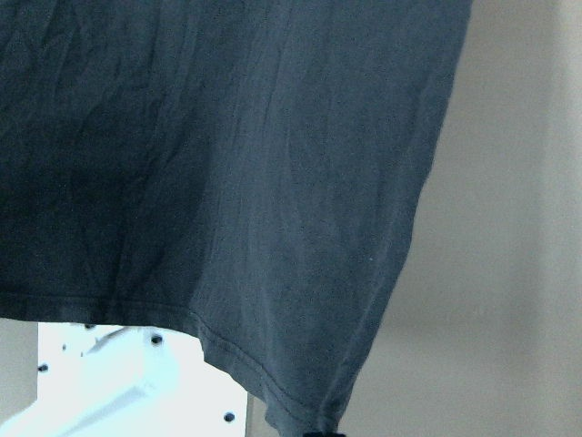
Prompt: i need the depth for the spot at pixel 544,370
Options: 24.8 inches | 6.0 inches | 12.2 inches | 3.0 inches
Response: 12.2 inches

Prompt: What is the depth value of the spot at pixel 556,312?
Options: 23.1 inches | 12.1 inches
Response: 12.1 inches

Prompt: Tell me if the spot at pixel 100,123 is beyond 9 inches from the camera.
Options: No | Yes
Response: Yes

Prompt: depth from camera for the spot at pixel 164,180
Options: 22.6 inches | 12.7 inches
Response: 12.7 inches

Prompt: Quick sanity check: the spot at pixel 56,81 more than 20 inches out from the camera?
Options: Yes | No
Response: No

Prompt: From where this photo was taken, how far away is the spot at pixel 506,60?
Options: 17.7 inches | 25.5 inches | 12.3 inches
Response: 12.3 inches

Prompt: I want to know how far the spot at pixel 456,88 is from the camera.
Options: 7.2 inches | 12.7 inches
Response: 12.7 inches

